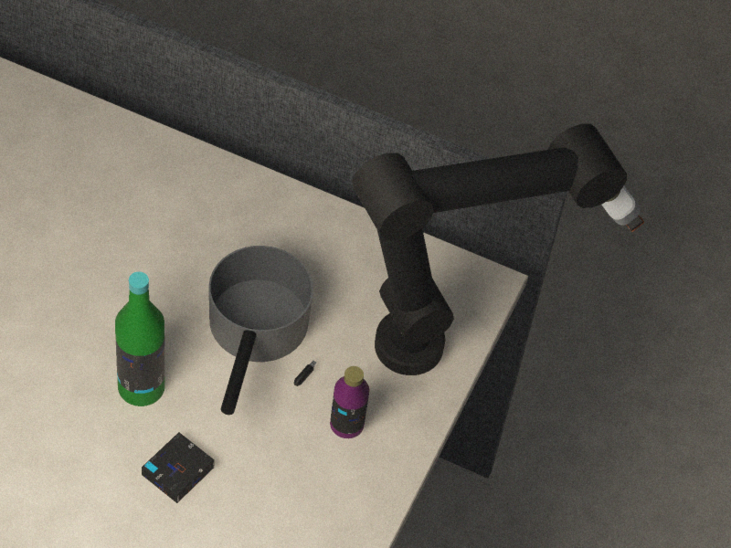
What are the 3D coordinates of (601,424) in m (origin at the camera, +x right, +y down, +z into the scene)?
(0.506, 0.322, 4.169)

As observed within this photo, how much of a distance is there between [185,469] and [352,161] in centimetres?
70.6

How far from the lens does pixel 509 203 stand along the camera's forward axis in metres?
3.354

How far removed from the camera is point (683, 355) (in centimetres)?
428.8

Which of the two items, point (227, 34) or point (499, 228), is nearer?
point (499, 228)

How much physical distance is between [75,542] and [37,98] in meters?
0.891

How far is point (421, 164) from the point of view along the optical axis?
11.084ft

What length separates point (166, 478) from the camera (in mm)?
3024

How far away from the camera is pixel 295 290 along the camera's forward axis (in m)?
3.263

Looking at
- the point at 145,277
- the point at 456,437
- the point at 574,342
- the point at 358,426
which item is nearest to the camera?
the point at 145,277

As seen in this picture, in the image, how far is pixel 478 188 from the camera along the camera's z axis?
2.857 meters

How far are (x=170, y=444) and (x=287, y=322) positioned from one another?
31.2 centimetres

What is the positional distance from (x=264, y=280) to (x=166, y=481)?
42.9 cm

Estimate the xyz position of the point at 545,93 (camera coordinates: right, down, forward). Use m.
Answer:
(0.433, -0.435, 4.696)

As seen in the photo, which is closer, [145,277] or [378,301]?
[145,277]

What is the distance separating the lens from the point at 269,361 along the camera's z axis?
10.481ft

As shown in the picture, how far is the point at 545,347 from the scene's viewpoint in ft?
14.013
